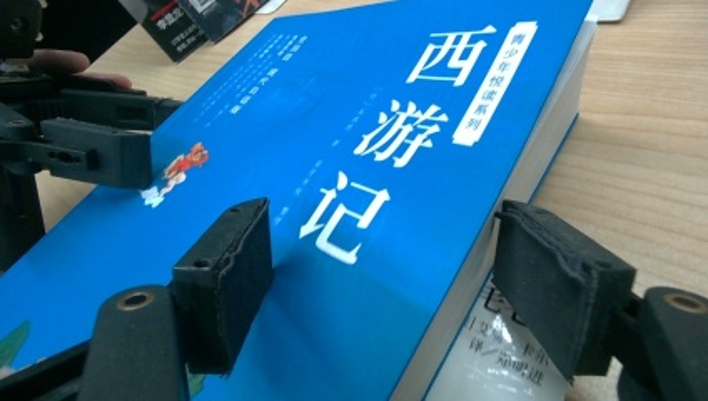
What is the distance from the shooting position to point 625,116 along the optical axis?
13.9 cm

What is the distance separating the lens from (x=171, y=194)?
0.454 feet

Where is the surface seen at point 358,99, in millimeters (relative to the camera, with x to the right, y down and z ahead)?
(2, -34, 123)

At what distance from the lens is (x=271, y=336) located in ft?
0.267

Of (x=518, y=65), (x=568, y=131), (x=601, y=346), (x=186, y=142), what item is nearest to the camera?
(x=601, y=346)

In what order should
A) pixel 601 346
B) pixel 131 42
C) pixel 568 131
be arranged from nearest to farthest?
pixel 601 346 < pixel 568 131 < pixel 131 42

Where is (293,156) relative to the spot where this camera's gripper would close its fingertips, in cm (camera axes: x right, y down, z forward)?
(-2.8, -2.1, 0.6)

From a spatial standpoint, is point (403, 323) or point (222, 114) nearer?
point (403, 323)

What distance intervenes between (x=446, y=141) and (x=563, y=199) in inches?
2.61

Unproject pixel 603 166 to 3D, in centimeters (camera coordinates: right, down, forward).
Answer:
(9.1, -1.2, 13.1)

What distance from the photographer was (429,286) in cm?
7.3

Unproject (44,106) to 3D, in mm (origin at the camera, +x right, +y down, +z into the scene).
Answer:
(-162, -49, 189)

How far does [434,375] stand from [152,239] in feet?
0.326

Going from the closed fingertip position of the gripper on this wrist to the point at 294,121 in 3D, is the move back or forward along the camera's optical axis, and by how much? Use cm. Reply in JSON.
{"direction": "forward", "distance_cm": 2.2}

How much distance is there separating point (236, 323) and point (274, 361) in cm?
1.5

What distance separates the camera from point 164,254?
11.2cm

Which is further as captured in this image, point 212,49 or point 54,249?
point 212,49

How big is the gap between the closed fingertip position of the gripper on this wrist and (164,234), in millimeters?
72

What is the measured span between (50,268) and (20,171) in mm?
43

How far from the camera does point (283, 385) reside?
74mm

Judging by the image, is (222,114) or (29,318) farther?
(222,114)

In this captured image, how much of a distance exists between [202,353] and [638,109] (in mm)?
167

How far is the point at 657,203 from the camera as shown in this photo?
118 mm

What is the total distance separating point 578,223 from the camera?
0.124 metres

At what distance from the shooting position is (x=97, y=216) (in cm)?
15.4

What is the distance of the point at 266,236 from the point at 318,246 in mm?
13

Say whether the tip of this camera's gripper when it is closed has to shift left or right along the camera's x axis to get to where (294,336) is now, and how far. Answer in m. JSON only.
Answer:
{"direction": "left", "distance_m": 0.022}
